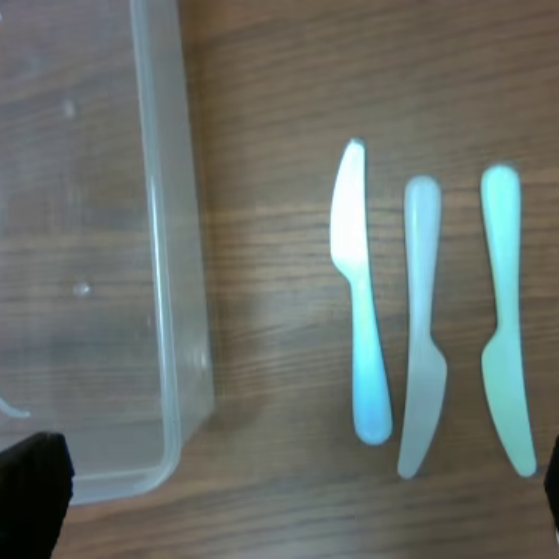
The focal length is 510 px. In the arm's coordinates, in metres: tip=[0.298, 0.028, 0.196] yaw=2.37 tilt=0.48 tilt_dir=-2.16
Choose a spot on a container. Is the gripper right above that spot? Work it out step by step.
Container: pixel (6, 103)
Spot straight below the gripper: (337, 352)
Gap right in the picture ≈ -0.223 m
Gap up in the picture ≈ 0.163 m
Picture right, in the arm's axes = (cos(yaw), sin(yaw)) = (cos(2.37), sin(2.37)) = (-0.717, 0.697)
Picture up, in the arm's axes = (-sin(yaw), cos(yaw)) = (-0.697, -0.717)
Move = gap right * picture right + gap up * picture up = -0.223 * (-0.717, 0.697) + 0.163 * (-0.697, -0.717) = (0.046, -0.272) m
New position = tip + move = (0.298, 0.028) + (0.046, -0.272) = (0.344, -0.244) m
Length of the move = sqrt(0.046^2 + (-0.272)^2) = 0.276 m
Lined up (within 0.02 m)? 0.276 >= 0.02, so no
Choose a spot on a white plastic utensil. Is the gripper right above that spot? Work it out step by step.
White plastic utensil: pixel (427, 365)
Spot straight below the gripper: (337, 352)
Gap right in the picture ≈ 0.052 m
Gap up in the picture ≈ -0.006 m
Picture right, in the arm's axes = (cos(yaw), sin(yaw)) = (cos(2.37), sin(2.37)) = (-0.717, 0.697)
Picture up, in the arm's axes = (-sin(yaw), cos(yaw)) = (-0.697, -0.717)
Move = gap right * picture right + gap up * picture up = 0.052 * (-0.717, 0.697) + (-0.006) * (-0.697, -0.717) = (-0.033, 0.041) m
New position = tip + move = (0.298, 0.028) + (-0.033, 0.041) = (0.265, 0.069) m
Length of the move = sqrt((-0.033)^2 + 0.041^2) = 0.053 m
Lined up (within 0.02 m)? 0.053 >= 0.02, so no
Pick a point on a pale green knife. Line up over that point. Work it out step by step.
Pale green knife: pixel (500, 180)
Spot straight below the gripper: (337, 352)
Gap right in the picture ≈ 0.095 m
Gap up in the picture ≈ 0.101 m
Picture right, in the arm's axes = (cos(yaw), sin(yaw)) = (cos(2.37), sin(2.37)) = (-0.717, 0.697)
Picture up, in the arm's axes = (-sin(yaw), cos(yaw)) = (-0.697, -0.717)
Move = gap right * picture right + gap up * picture up = 0.095 * (-0.717, 0.697) + 0.101 * (-0.697, -0.717) = (-0.139, -0.006) m
New position = tip + move = (0.298, 0.028) + (-0.139, -0.006) = (0.159, 0.022) m
Length of the move = sqrt((-0.139)^2 + (-0.006)^2) = 0.139 m
Lined up already (within 0.02 m)? 0.139 >= 0.02, so no
